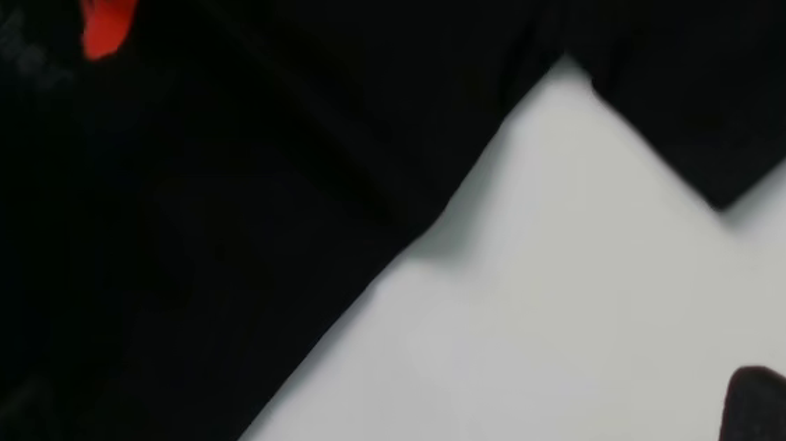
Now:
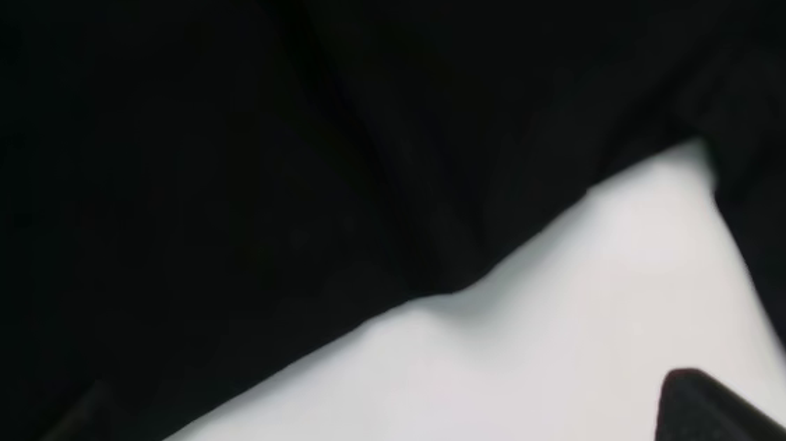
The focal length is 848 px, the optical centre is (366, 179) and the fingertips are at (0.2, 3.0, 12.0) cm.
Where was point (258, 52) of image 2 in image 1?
[225, 106]
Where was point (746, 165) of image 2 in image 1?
[609, 60]
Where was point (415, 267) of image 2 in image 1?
[391, 225]
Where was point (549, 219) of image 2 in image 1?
[477, 153]
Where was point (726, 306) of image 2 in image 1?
[637, 171]
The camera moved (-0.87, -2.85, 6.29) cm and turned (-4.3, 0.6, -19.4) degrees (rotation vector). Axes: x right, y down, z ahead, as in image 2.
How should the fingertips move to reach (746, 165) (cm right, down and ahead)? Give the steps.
In image 1: (609, 60)
Lens distortion: small
Without the rotation = (609, 60) rotated by (4.3, -0.6, 19.4) degrees = (638, 83)
Disparity in x = 638 - 746 = -108 px
Pixels from centre = 638 - 366 = 272 px
Depth = (focal length × move right - pixels from centre × move ahead) / disparity = (848 × (-0.87) - 272 × 6.29) / (-108) = (-737.76 - 1710.88) / (-108) = -2448.64 / (-108) = 22.7 cm
Right of the camera = (x - centre x) × depth / focal length = (746 - 366) × 22.7 / 848 = 10.2 cm
Down from the camera = (y - centre y) × depth / focal length = (165 - 179) × 22.7 / 848 = -0.4 cm
From the fingertips = (right, down, depth) - fingertips = (10.2, -0.4, 22.7) - (0.2, 3.0, 12.0) = (10.0, -3.4, 10.7) cm
Between the fingers? no
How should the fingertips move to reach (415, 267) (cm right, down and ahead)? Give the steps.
In image 1: (391, 225)
Lens distortion: small
Without the rotation = (391, 225) rotated by (4.3, -0.6, 19.4) degrees = (376, 167)
Disparity in y = 167 - 267 = -100 px
Pixels from centre = 167 - 179 = -12 px
Depth = (focal length × move down - pixels from centre × move ahead) / disparity = (848 × (-2.85) - (-12) × 6.29) / (-100) = (-2416.8 - (-75.48)) / (-100) = -2341.32 / (-100) = 23.4 cm
Right of the camera = (x - centre x) × depth / focal length = (415 - 366) × 23.4 / 848 = 1.4 cm
Down from the camera = (y - centre y) × depth / focal length = (267 - 179) × 23.4 / 848 = 2.4 cm
From the fingertips = (right, down, depth) - fingertips = (1.4, 2.4, 23.4) - (0.2, 3.0, 12.0) = (1.2, -0.6, 11.4) cm
Between the fingers? no
